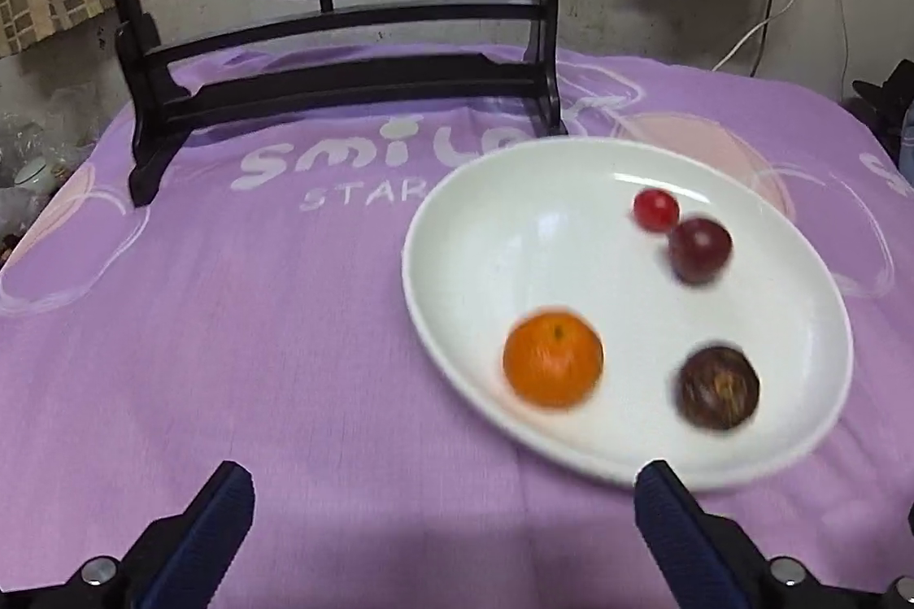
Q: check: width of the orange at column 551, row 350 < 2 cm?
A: Nope.
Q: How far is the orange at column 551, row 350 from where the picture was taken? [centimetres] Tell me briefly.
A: About 20.3 cm.
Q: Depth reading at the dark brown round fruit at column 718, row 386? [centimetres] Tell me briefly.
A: Roughly 19.8 cm from the viewpoint.
